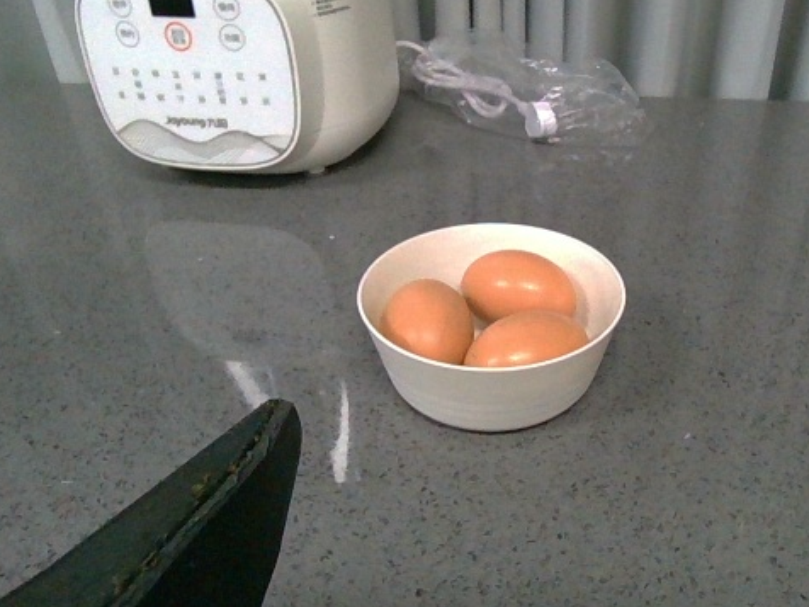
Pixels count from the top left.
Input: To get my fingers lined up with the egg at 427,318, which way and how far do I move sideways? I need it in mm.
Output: 42 mm to the left
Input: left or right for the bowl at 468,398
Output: Left
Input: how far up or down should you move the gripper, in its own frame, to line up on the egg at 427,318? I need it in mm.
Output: 96 mm down
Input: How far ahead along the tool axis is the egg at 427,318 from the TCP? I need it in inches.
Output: Roughly 6.5 in
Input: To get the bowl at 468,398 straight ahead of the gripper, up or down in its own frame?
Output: Down
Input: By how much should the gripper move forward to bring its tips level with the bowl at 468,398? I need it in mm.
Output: Roughly 132 mm
